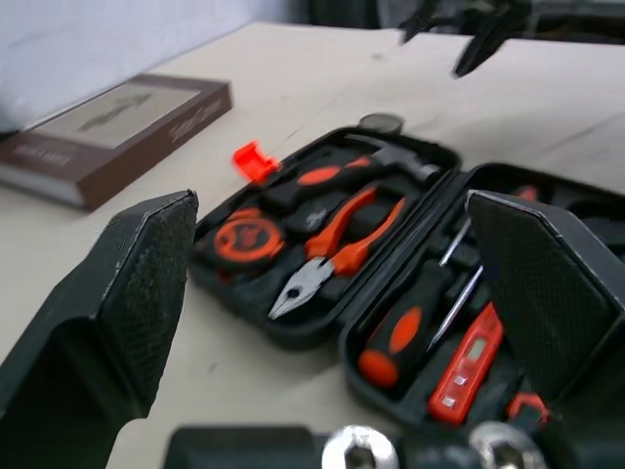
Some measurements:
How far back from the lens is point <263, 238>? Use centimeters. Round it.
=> 28 centimeters
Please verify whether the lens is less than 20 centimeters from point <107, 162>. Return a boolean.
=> False
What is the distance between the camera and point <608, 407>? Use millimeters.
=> 58 millimeters
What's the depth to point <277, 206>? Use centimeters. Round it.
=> 31 centimeters
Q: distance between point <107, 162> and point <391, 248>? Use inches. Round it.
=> 12 inches
